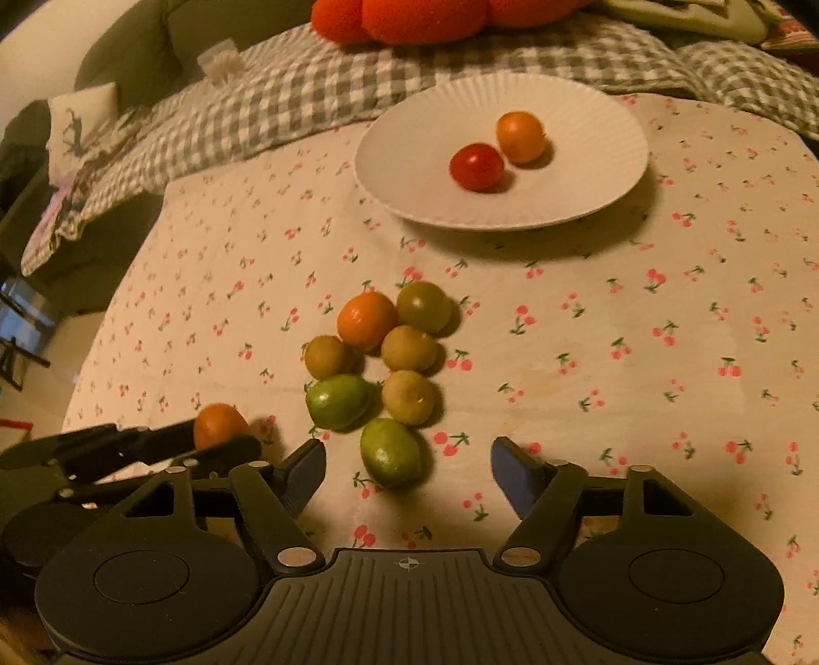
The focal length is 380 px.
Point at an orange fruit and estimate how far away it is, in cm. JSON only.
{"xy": [519, 137], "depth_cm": 23.5}
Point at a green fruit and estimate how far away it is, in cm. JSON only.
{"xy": [391, 452], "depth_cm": 17.1}
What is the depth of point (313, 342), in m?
0.212
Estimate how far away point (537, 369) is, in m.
0.190
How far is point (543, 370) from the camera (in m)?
0.189
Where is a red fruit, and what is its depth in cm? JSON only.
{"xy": [476, 166], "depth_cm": 23.6}
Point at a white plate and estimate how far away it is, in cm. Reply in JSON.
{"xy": [409, 148], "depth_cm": 27.6}
